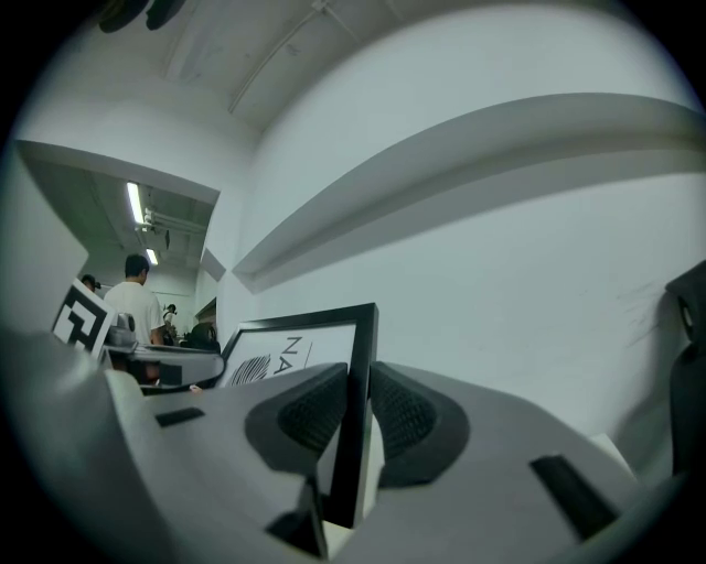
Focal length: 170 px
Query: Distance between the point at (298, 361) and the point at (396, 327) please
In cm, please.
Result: 34.3 cm
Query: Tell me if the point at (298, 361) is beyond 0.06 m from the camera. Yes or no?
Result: yes
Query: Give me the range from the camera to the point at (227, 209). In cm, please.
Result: 100.5 cm
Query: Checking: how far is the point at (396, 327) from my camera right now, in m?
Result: 0.429 m
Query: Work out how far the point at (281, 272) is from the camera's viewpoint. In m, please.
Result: 0.826 m
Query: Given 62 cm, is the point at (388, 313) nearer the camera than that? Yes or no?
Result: yes
